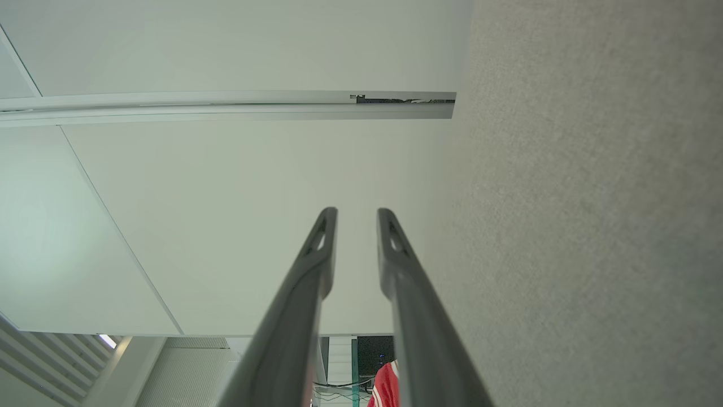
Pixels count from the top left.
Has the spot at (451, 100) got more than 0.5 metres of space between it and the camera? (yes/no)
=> yes
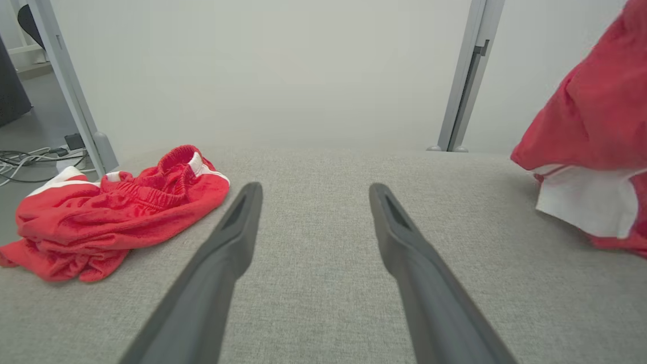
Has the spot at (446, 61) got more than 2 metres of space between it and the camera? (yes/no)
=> no
